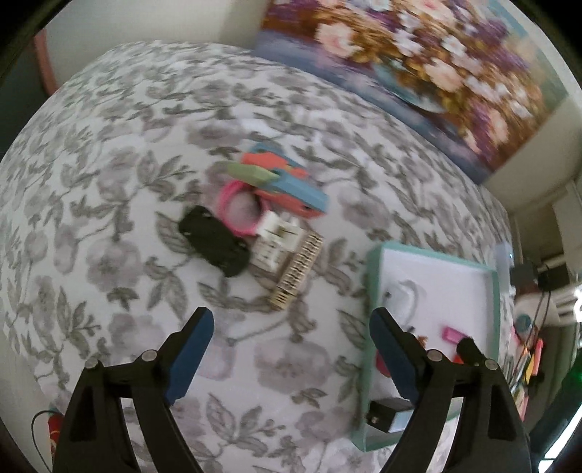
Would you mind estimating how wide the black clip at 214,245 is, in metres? roughly 0.034 m
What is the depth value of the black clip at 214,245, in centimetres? roughly 18.3 cm
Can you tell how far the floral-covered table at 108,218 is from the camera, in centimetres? roughly 18.4 cm
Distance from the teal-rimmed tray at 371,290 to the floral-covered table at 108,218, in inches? roughly 11.7 in
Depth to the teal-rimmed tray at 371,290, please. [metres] roughly 0.222 m
